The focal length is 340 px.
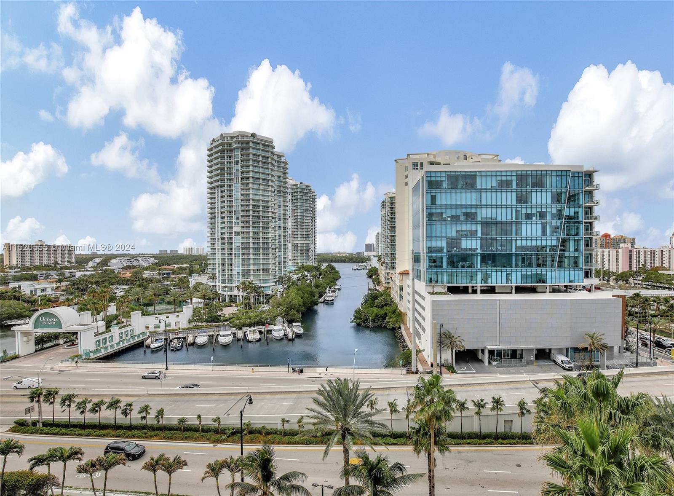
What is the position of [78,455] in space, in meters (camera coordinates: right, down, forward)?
(-15.98, 12.84, 20.86)

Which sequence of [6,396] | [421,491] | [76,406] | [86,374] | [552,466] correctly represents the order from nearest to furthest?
[552,466]
[421,491]
[76,406]
[6,396]
[86,374]

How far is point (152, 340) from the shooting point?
60375mm

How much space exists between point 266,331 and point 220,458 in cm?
4718

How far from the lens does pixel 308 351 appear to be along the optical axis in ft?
189

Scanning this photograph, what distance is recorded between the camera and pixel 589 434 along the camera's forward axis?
8.62 meters

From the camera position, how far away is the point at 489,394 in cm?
2888

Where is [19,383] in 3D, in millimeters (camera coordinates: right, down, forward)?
(-33055, 14107, 35094)

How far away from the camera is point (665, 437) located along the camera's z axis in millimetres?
11164

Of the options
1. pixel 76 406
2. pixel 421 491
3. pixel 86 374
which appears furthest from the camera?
pixel 86 374

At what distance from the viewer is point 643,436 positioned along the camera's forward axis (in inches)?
440

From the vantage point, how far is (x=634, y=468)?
325 inches

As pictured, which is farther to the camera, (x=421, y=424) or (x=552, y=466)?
(x=421, y=424)

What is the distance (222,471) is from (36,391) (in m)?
17.2

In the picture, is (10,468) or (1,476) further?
(10,468)

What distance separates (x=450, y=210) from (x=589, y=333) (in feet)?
70.6

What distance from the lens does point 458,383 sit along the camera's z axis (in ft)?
106

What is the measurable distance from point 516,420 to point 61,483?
29.3m

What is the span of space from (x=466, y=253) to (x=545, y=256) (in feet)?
33.3

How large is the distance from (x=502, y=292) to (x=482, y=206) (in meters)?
12.3

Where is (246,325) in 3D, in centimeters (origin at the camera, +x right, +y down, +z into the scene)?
(-1846, 1568, 6862)

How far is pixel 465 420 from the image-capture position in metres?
24.2

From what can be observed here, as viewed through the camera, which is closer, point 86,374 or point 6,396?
point 6,396
